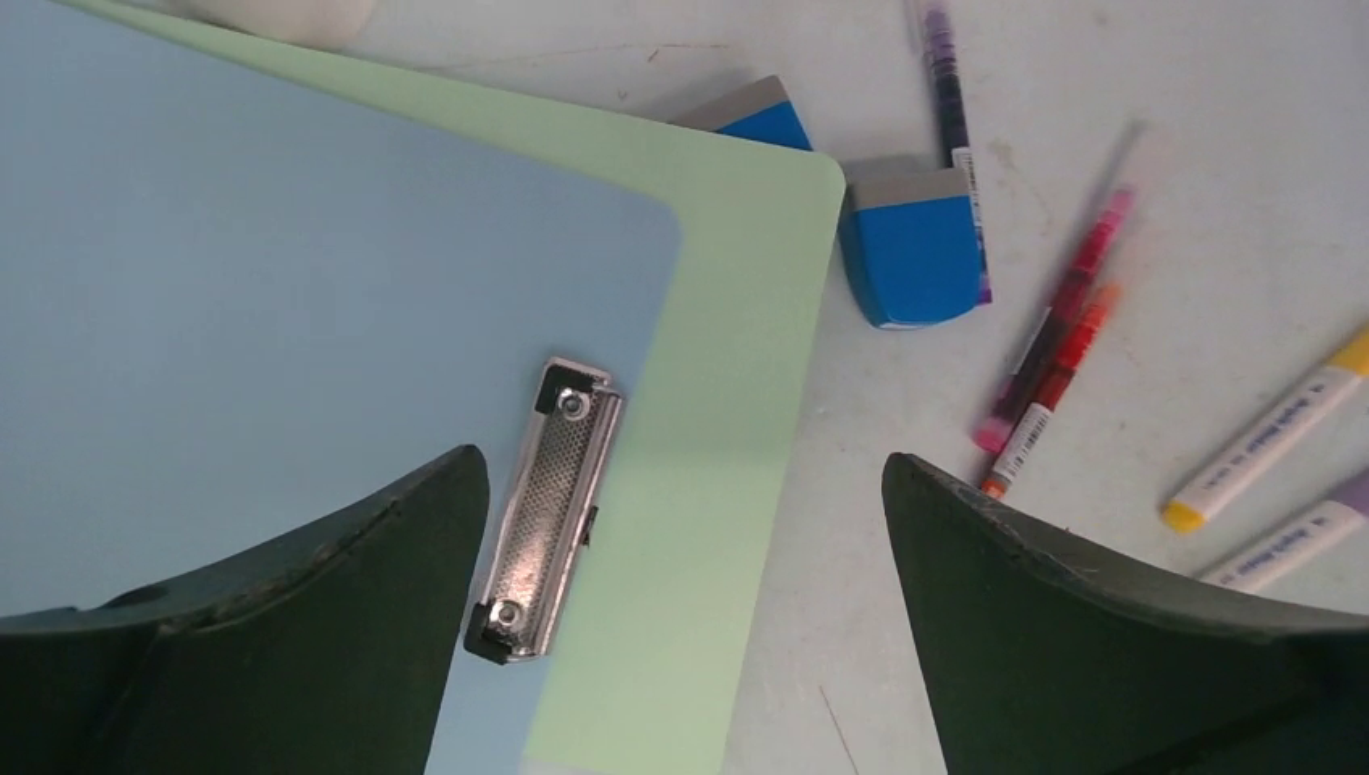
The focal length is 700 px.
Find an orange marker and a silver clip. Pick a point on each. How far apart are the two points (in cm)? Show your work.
Orange marker: at (1085, 330), depth ≈ 25.6 cm
Silver clip: at (577, 407), depth ≈ 22.6 cm
Offset across the image ≈ 18.6 cm
Depth offset = 25.6 - 22.6 = 3.0 cm
Total distance = √(offset across the image² + depth offset²) = √(18.6² + 3.0²) = 18.8 cm
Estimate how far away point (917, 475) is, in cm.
13.0
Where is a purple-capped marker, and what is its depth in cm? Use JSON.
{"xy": [1319, 528], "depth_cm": 26.0}
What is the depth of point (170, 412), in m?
0.225
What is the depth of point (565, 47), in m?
0.251
